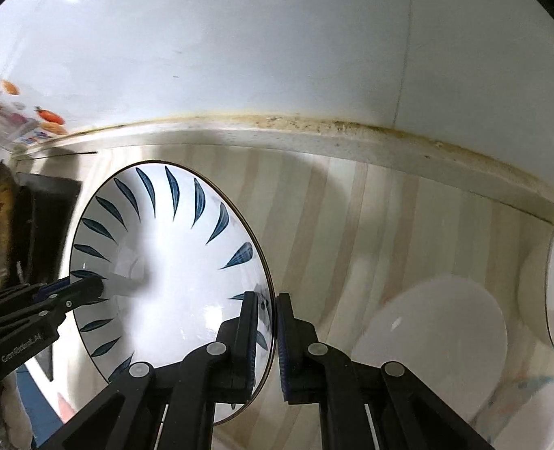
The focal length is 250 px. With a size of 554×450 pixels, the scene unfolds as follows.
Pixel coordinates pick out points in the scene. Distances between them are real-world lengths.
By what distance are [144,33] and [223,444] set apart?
1.133 feet

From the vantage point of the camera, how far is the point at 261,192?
221 mm

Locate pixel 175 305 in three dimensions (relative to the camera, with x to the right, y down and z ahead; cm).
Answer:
(-6.4, 5.1, 14.5)

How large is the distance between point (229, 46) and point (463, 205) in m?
0.211

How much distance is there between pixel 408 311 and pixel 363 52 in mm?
177

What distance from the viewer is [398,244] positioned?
181mm

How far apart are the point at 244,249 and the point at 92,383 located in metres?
0.335

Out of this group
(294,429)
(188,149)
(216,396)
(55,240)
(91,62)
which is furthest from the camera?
(55,240)

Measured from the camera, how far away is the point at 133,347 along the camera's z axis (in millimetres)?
144

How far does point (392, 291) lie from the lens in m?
0.175

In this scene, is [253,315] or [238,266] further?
[238,266]

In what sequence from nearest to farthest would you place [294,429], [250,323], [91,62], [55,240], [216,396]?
1. [216,396]
2. [250,323]
3. [91,62]
4. [294,429]
5. [55,240]

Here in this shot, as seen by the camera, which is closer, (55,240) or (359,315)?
(359,315)

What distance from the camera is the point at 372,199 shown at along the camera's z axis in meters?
0.194

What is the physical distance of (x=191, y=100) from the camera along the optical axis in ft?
0.609

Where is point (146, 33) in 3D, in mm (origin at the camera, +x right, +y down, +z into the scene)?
(-77, -119, 105)

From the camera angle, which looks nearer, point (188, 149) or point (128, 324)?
point (128, 324)

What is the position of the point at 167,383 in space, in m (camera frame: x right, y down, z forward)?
(-0.032, 0.046, 0.058)

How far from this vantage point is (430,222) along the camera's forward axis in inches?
6.97

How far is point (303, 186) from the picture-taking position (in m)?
0.212

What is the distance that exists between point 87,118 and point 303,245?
0.312 metres

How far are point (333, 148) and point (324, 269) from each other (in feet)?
0.318

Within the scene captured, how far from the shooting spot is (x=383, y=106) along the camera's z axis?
5.36 inches
